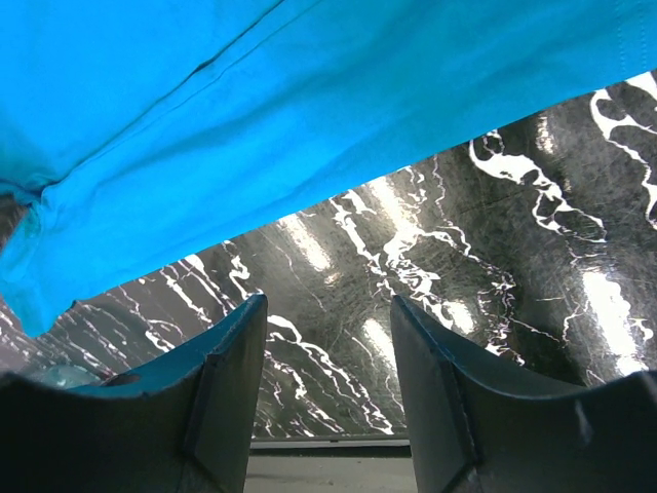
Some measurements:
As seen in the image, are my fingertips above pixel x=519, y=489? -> yes
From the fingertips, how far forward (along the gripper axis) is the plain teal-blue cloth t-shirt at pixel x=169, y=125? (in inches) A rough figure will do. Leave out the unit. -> 5
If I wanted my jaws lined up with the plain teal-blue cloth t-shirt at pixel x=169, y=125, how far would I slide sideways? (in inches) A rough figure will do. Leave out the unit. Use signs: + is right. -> -4
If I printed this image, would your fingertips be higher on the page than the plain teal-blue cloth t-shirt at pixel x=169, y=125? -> no
